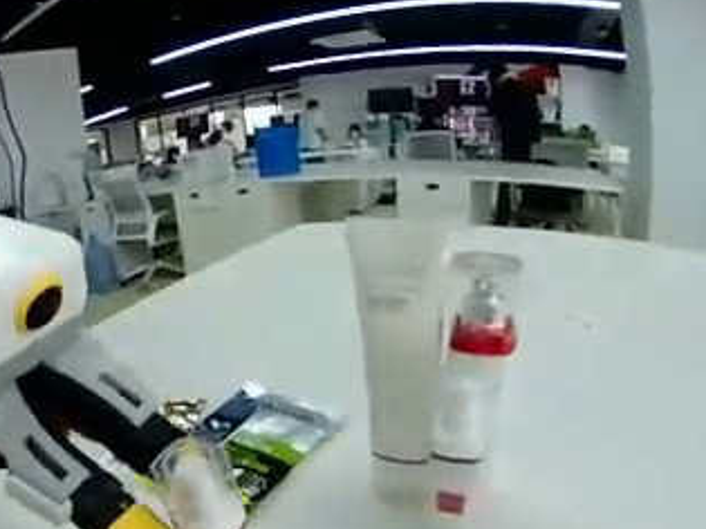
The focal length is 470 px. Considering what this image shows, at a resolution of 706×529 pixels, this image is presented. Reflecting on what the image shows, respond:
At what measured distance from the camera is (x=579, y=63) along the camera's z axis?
5255 millimetres

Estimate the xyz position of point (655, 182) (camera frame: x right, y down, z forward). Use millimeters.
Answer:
(1658, -531, 2186)

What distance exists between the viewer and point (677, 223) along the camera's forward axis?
219.3 cm

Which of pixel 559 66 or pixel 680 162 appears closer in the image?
pixel 680 162

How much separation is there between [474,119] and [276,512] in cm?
489.6

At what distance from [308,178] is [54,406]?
263.8 centimetres

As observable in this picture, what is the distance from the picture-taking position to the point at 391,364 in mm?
272

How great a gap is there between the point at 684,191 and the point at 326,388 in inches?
102.02

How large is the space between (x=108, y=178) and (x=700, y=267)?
3.71 meters

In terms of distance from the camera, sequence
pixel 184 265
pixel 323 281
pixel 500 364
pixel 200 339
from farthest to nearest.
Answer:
pixel 184 265
pixel 323 281
pixel 200 339
pixel 500 364

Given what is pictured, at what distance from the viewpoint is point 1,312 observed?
14.2 cm

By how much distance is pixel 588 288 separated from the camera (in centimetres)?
68.5

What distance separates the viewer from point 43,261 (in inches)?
6.21

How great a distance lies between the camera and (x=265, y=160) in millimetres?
3025

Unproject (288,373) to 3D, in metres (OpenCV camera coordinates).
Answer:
(-0.068, 0.113, 0.480)

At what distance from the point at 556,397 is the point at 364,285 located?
25.0 centimetres

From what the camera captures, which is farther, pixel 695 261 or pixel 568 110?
pixel 568 110

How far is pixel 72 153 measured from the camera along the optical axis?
12.887 ft

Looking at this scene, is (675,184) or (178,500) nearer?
(178,500)

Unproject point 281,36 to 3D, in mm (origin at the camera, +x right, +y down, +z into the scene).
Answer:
(-792, -2823, 5236)

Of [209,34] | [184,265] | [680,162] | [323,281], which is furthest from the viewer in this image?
[209,34]

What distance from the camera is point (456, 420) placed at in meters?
0.22

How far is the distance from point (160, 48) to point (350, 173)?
3.66 metres
